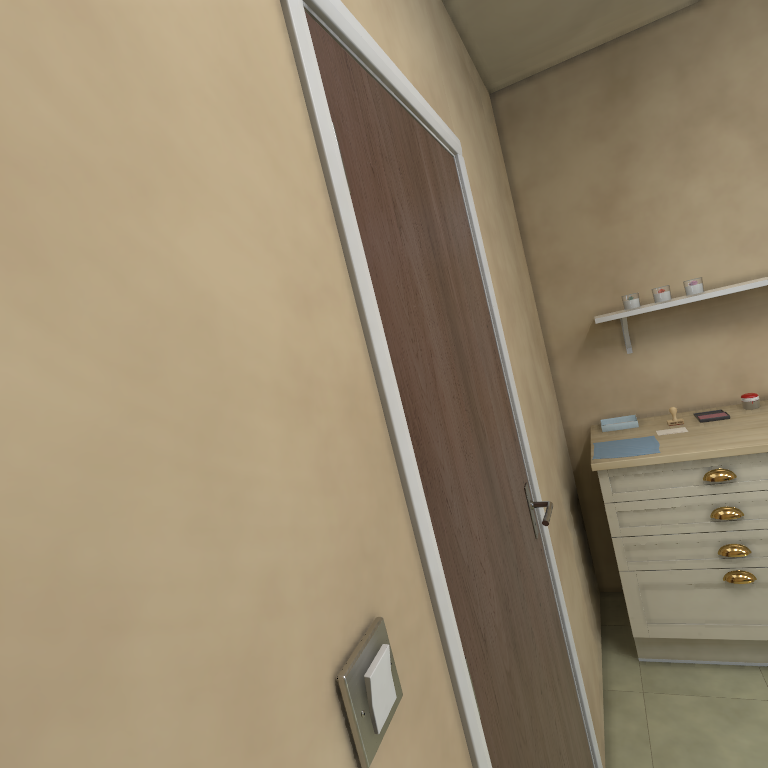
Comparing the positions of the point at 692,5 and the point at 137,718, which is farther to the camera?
the point at 692,5

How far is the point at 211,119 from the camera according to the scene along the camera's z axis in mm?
406

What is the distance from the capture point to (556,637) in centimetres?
133.1

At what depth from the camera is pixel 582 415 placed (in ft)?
8.05

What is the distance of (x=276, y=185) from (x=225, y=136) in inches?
2.70

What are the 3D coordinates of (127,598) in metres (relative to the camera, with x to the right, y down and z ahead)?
(-0.139, 0.116, 0.263)

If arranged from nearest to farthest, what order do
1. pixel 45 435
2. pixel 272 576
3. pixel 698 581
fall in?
1. pixel 45 435
2. pixel 272 576
3. pixel 698 581

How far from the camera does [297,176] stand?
518 millimetres

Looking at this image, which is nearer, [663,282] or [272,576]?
[272,576]

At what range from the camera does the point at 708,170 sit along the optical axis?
82.20 inches

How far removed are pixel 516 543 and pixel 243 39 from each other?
1.05 meters

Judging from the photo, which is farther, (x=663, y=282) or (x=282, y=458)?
(x=663, y=282)

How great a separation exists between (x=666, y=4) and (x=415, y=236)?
199.9 centimetres

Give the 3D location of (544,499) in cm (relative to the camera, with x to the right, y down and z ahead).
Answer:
(51.2, 36.9, 155.2)

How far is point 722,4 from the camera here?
1.98m

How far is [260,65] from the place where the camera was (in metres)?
0.49

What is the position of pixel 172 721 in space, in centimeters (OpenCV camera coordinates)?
(-11.8, 18.9, 27.2)

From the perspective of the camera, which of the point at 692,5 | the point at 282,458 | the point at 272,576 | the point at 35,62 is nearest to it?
the point at 35,62

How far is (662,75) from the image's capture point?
6.868 ft

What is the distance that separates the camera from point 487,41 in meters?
1.91

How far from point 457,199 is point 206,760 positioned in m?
1.24

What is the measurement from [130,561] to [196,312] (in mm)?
169

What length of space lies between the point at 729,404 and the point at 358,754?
2.40 metres
